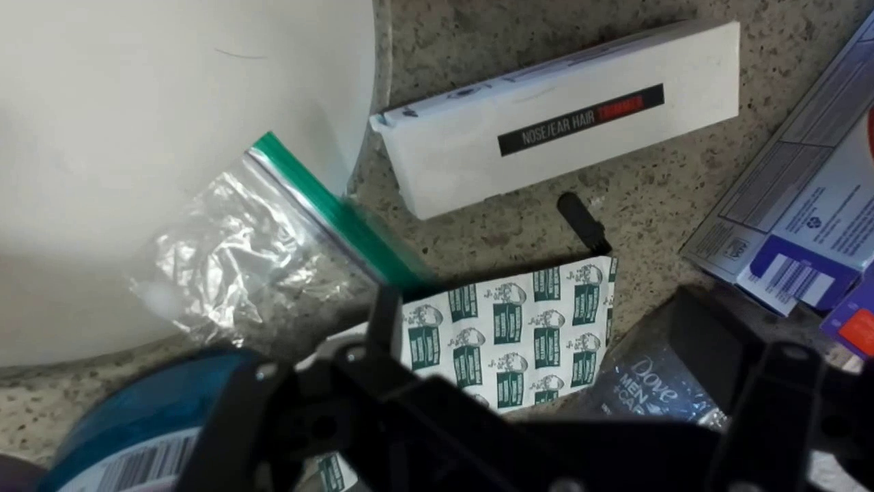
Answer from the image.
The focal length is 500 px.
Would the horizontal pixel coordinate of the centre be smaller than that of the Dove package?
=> yes
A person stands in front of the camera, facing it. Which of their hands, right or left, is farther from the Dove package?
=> right
